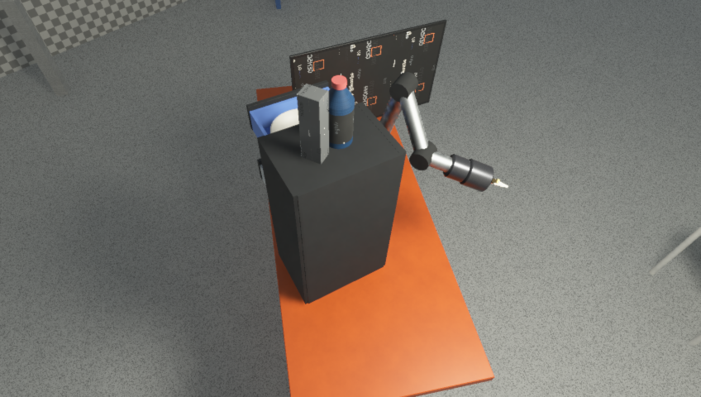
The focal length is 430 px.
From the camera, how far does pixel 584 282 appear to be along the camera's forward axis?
7.356 feet

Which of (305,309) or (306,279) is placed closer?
(306,279)

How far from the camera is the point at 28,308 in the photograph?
6.744ft

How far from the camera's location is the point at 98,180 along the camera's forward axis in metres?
2.563

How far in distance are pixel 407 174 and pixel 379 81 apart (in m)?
0.348

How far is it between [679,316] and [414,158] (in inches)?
76.57

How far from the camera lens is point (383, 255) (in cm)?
128.6

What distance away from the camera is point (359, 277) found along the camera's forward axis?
1306 millimetres

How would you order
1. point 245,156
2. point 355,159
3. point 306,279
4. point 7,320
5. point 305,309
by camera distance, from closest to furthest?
point 355,159
point 306,279
point 305,309
point 7,320
point 245,156

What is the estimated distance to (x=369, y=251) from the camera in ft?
3.987

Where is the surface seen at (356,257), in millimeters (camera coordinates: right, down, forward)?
(17, 164, 1201)

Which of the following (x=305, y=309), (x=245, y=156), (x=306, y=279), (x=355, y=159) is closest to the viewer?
(x=355, y=159)

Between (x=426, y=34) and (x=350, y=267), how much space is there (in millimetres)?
804

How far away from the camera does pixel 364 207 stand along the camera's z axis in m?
1.031

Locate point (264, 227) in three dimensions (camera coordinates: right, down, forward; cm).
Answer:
(-47.4, 16.2, 239.1)

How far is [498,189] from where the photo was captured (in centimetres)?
262.1

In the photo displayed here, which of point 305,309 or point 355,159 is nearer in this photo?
point 355,159

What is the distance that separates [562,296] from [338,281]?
4.832 feet

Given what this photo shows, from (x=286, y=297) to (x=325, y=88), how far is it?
23.93 inches

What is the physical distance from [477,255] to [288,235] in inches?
59.73

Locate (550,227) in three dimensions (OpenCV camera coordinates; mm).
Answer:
(1141, 162, 2458)

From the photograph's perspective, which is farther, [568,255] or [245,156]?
[245,156]

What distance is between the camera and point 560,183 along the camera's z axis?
8.763 feet
